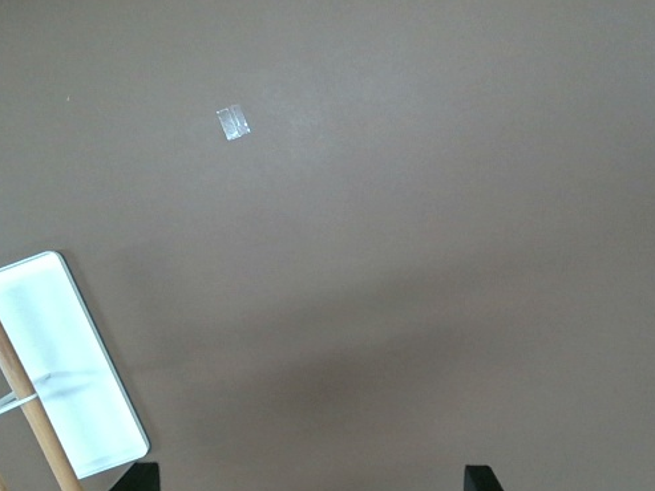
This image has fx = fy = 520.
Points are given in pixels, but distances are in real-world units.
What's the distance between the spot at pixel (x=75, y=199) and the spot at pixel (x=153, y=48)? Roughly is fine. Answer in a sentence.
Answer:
I'd say 17 cm.
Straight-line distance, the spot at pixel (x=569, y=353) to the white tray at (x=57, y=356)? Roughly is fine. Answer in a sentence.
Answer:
My estimate is 55 cm.
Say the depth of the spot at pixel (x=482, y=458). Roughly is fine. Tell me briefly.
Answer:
About 56 cm from the camera.
